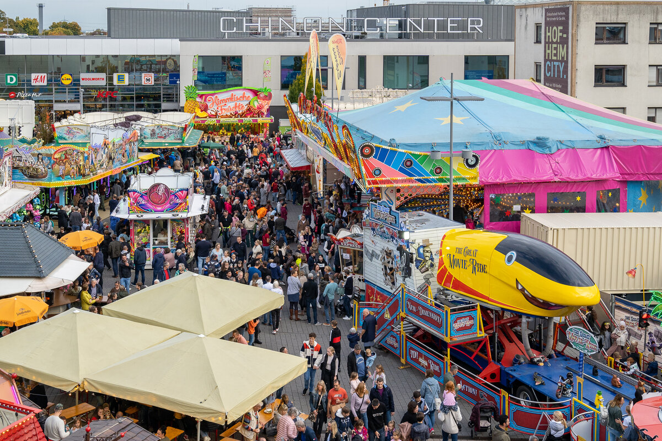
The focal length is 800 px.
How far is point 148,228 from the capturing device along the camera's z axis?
77.8ft

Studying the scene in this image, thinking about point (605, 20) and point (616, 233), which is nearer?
point (616, 233)

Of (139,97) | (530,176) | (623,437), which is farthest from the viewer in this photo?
(139,97)

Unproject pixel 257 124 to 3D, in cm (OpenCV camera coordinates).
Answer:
(-485, -637, 5331)

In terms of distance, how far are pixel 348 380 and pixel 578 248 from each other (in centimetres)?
601

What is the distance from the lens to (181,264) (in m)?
20.1

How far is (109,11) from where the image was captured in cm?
7831

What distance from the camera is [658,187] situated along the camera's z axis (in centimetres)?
2314

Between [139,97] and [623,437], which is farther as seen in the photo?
[139,97]

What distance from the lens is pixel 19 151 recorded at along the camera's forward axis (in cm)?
2805

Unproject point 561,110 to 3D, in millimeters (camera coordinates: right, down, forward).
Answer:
(7412, -3551, 25859)

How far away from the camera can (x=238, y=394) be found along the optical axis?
11.7 meters

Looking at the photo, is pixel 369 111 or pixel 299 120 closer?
pixel 369 111

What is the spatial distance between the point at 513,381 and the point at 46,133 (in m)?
36.5

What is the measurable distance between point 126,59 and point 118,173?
34.2 m

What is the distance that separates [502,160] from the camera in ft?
75.3

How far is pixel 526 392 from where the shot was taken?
553 inches

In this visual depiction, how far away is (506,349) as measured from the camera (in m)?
15.0

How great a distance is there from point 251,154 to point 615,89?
2071cm

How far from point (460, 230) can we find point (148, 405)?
723 centimetres

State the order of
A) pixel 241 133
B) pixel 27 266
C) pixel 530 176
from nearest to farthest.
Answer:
pixel 27 266, pixel 530 176, pixel 241 133

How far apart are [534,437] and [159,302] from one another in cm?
738

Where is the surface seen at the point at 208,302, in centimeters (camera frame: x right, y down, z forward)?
(-235, 157, 1546)
